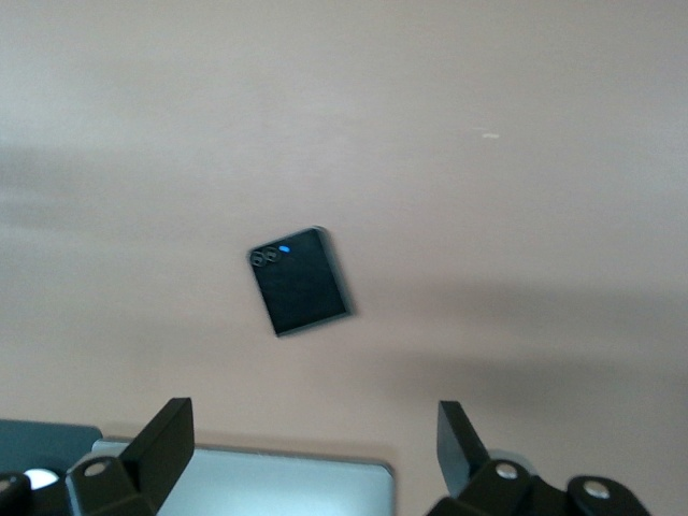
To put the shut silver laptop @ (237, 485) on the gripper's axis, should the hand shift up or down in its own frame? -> In the gripper's own frame, the vertical direction toward the shut silver laptop @ (237, 485) is down.
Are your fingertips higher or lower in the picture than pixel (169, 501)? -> The fingertips are higher in the picture.
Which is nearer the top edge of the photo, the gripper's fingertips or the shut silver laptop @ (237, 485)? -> The gripper's fingertips are nearer the top of the photo than the shut silver laptop @ (237, 485).
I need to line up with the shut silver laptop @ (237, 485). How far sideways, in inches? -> Roughly 3.6 in left for the shut silver laptop @ (237, 485).
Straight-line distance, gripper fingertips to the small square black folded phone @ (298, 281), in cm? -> I'd put it at 20.6 cm.
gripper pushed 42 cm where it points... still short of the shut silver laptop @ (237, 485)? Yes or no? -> No.
